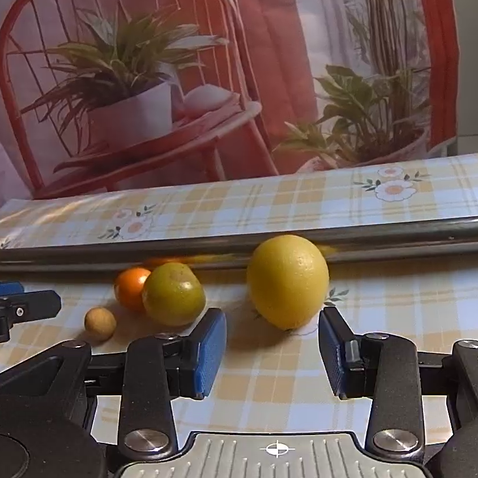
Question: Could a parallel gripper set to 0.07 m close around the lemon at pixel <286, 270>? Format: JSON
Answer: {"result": true}

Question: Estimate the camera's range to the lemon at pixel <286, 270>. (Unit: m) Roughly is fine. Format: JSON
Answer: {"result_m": 0.26}

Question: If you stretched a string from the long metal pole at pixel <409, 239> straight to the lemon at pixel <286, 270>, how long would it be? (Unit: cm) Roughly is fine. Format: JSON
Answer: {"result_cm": 10}

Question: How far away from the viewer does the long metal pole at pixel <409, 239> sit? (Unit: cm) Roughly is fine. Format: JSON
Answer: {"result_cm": 29}

